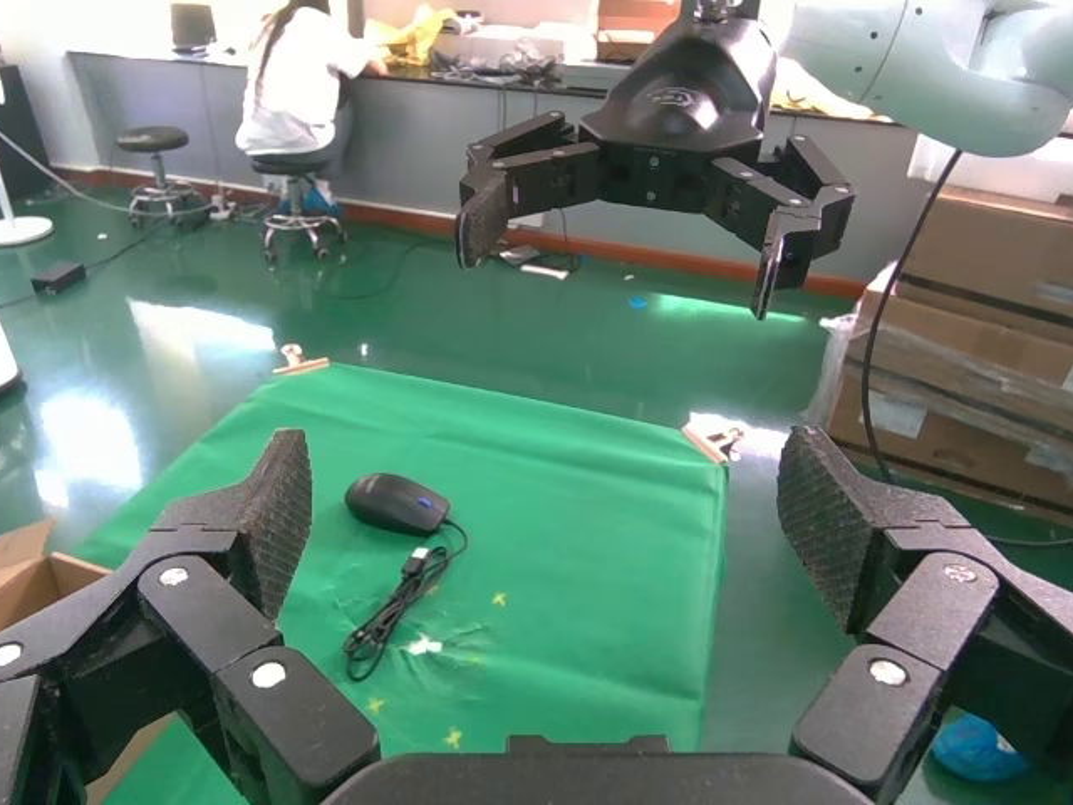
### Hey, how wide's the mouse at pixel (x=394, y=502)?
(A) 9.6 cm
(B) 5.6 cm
B

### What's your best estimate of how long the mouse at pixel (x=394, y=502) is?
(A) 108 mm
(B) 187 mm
A

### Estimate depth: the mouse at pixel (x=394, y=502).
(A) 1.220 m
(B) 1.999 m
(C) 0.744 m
C

